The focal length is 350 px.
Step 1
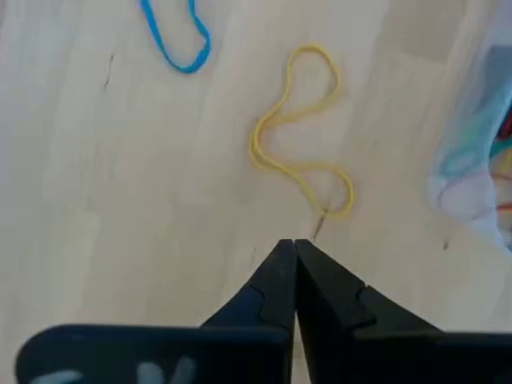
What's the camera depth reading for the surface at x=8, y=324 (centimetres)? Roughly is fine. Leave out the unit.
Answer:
24
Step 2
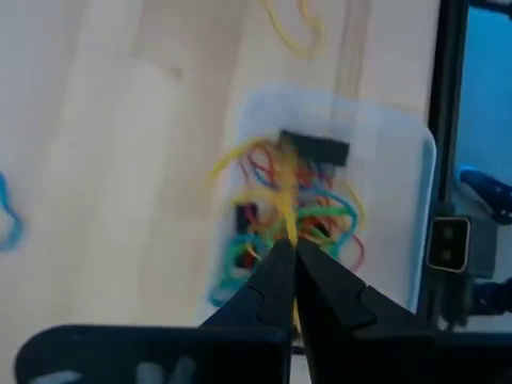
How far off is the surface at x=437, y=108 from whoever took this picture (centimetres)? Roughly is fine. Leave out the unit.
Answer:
33
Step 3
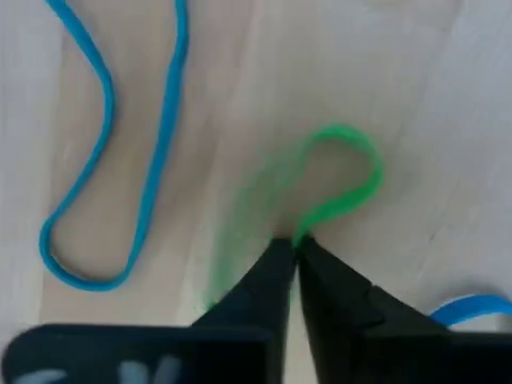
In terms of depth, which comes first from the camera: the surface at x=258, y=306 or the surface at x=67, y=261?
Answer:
surface at x=258, y=306
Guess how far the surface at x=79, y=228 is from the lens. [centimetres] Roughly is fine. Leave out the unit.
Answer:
10
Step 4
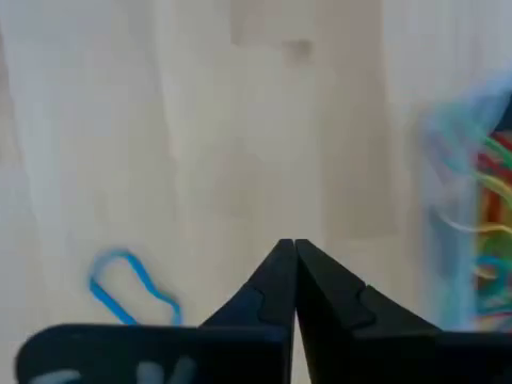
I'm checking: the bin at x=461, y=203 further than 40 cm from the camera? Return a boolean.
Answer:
false
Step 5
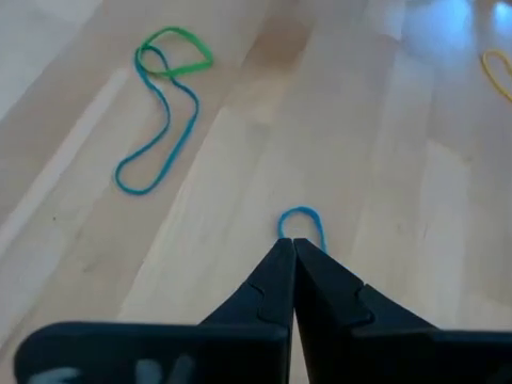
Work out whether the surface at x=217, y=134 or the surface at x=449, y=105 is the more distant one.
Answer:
surface at x=449, y=105
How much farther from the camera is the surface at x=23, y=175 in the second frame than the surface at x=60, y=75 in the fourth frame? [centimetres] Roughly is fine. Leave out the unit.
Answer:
7
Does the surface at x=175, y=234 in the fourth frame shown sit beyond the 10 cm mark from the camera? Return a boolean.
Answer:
true
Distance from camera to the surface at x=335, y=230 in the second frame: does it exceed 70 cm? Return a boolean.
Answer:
false
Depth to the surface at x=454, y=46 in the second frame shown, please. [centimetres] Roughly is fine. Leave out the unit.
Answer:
34
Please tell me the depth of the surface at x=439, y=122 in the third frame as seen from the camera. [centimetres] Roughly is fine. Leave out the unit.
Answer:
8
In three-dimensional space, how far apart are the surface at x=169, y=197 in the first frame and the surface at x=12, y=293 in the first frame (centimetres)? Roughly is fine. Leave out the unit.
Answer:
13
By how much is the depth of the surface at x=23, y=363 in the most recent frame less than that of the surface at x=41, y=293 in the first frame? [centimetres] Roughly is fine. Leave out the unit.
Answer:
20
